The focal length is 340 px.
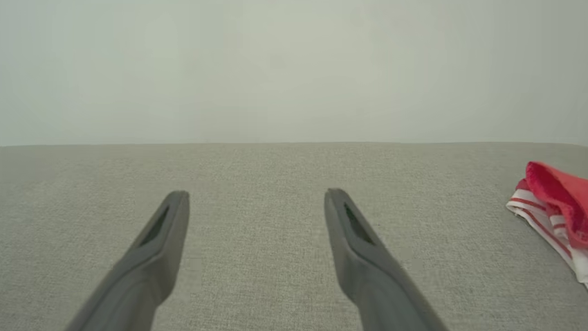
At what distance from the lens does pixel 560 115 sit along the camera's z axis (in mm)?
608

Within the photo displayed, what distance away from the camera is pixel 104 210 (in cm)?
32.7

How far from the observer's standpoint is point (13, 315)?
0.22 meters

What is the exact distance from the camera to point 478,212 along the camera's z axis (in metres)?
0.31

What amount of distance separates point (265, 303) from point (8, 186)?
36.5 centimetres

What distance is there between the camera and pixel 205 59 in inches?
24.37

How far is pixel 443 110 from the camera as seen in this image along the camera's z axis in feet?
2.04

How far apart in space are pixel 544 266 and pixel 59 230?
0.41 m

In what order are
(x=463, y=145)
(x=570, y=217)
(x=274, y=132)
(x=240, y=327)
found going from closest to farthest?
(x=240, y=327) < (x=570, y=217) < (x=463, y=145) < (x=274, y=132)

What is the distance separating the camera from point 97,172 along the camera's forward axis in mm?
402

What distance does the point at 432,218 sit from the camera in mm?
304

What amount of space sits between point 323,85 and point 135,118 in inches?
15.01

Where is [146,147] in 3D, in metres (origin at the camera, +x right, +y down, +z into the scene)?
(-0.212, -0.026, 0.477)

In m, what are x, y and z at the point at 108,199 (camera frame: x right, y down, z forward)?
(-0.195, 0.036, 0.343)

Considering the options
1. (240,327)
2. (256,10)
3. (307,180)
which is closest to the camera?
(240,327)

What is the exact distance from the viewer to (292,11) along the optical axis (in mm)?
575

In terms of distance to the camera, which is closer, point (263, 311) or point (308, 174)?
point (263, 311)

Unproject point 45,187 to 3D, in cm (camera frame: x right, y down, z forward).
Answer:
(-29.1, 2.5, 37.4)

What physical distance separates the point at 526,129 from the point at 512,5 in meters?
0.21

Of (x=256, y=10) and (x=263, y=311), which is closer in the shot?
(x=263, y=311)

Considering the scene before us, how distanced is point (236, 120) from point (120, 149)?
242 mm

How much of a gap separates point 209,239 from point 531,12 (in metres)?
0.59

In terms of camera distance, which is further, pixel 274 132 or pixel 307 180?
pixel 274 132
